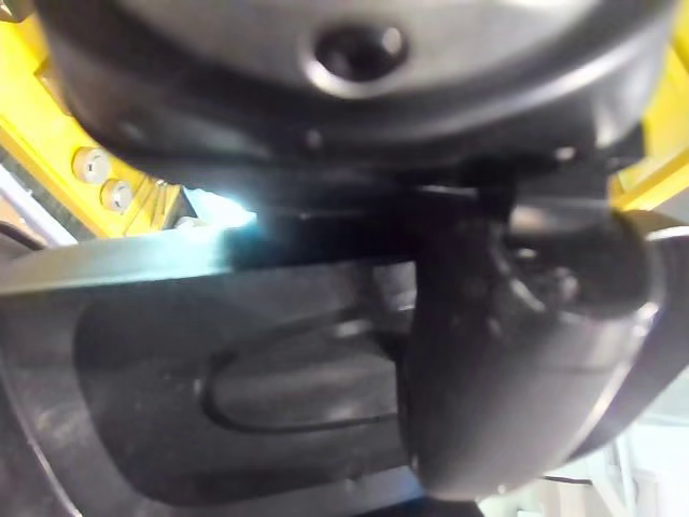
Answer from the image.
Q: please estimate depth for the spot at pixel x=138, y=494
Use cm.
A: 9.9
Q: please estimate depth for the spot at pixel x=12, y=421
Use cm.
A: 7.2
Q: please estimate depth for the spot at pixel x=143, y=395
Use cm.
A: 8.4
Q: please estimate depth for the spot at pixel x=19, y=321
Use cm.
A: 6.9
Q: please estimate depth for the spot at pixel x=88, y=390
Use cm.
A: 8.0
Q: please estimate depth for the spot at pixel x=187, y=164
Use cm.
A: 5.4
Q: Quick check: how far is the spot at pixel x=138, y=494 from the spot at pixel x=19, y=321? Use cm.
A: 6.5
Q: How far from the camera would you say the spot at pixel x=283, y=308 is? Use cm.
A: 7.9
